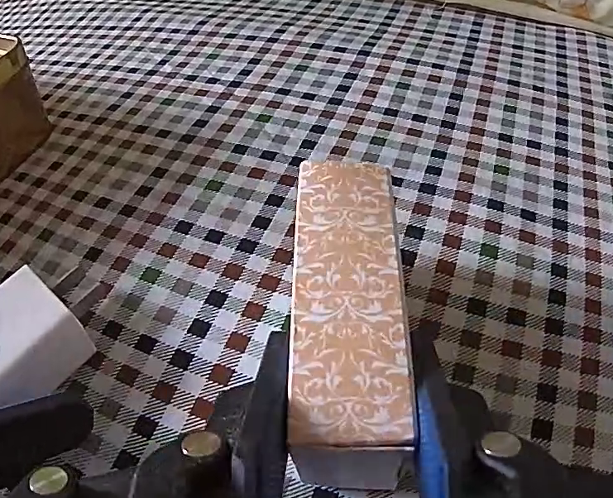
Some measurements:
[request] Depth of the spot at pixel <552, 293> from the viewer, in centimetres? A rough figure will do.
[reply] 16 centimetres or so.
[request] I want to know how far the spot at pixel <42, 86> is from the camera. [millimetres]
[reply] Maybe 267 millimetres.
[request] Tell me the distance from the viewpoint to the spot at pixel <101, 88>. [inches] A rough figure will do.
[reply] Looks like 10 inches.
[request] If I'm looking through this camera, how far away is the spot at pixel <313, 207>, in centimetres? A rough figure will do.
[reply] Approximately 12 centimetres.
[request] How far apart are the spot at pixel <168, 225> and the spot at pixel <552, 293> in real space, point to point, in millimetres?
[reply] About 140 millimetres.
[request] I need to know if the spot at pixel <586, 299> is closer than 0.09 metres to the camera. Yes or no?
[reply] no
